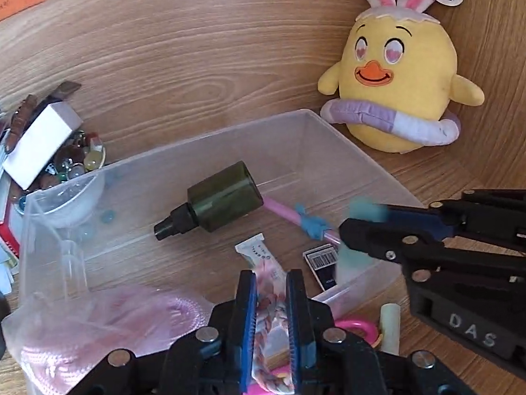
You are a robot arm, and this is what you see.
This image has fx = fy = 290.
Can u tell how long the bottle near x=226, y=196 is
3.7 in
Is the breadth of the bottle near x=226, y=196 smaller than 0.8 in? Return a boolean.
false
Depth of the bottle near x=226, y=196 from the viewer?
8.9 in
